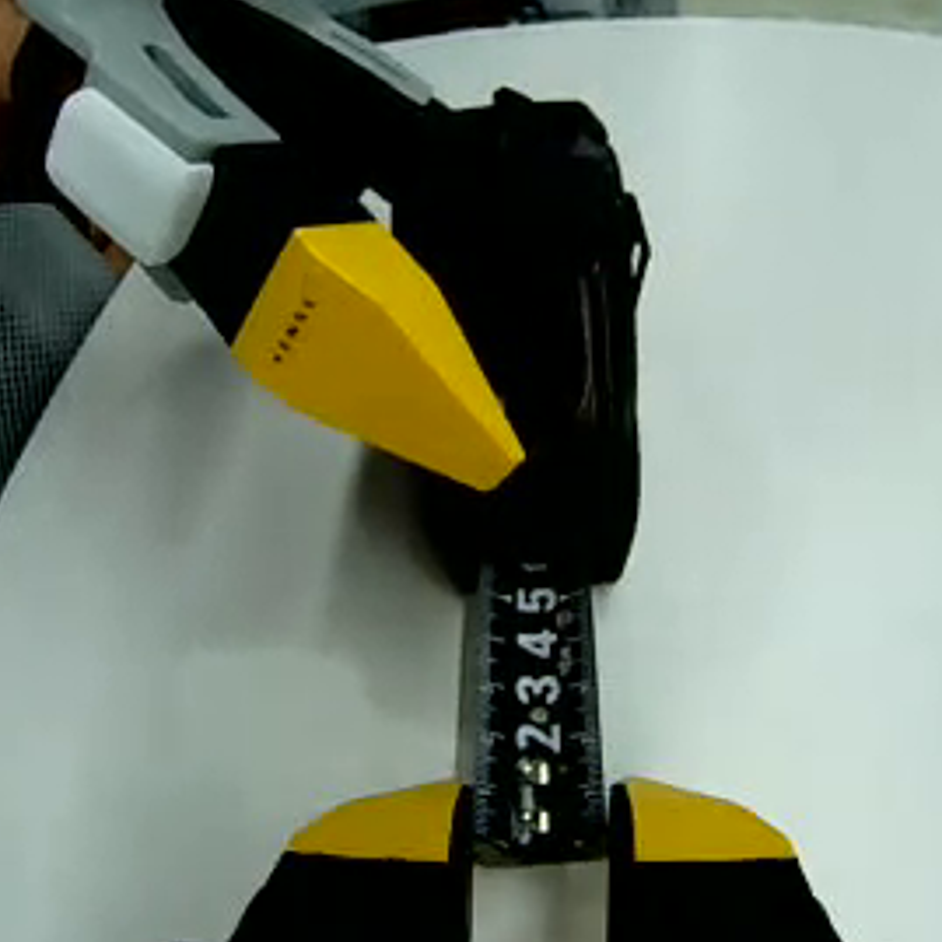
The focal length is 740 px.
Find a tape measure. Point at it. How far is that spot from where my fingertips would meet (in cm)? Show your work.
Where the fingertips would meet: pixel (565, 753), depth ≈ 12.5 cm
Tape measure: pixel (527, 642), depth ≈ 13.9 cm
Ahead = object depth − fingertip depth = 13.9 − 12.5 = 1.4 cm
Right of the fingertips ≈ -0.7 cm
Down from the fingertips ≈ -1.8 cm
Distance = √(ahead² + right² + down²) = √(1.4² + (-0.7)² + (-1.8)²) = 2.4 cm
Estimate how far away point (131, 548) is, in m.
0.18
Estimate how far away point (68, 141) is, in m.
0.10
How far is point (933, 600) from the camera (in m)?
0.15
